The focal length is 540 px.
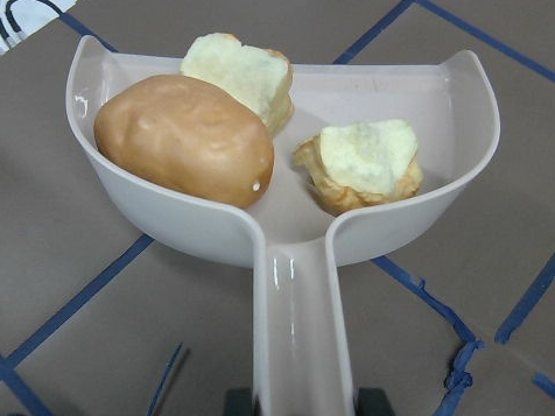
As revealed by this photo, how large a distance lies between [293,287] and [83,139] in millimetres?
104

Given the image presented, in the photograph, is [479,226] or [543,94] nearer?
[479,226]

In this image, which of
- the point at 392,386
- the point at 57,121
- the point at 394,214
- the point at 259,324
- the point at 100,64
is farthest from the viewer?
the point at 57,121

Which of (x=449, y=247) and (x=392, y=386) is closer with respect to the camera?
(x=392, y=386)

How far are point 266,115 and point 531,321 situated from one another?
26.5 centimetres

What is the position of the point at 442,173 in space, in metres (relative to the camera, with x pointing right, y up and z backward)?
(0.072, 0.015, -0.241)

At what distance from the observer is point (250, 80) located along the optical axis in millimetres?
226

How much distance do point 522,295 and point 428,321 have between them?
0.236 feet

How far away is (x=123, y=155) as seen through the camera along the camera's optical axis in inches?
8.63

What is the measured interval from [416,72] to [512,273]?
217 mm

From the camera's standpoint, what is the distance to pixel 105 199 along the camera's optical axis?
16.82 inches

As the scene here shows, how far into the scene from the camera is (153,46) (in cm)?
50.4

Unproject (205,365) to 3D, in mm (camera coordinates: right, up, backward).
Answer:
(-49, -108, -365)

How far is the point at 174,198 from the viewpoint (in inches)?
7.12

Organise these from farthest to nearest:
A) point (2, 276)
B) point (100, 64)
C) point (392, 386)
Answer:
point (2, 276) → point (392, 386) → point (100, 64)

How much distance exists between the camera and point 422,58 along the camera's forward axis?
49.7 cm

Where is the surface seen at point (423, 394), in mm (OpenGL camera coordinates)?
(97, -124, -356)

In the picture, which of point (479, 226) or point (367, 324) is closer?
point (367, 324)

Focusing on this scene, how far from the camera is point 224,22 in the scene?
51.8cm

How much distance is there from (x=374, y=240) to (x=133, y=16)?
0.406m

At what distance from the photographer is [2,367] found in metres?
0.363

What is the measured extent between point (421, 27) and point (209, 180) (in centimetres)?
37.9

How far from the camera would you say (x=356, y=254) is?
21.7cm
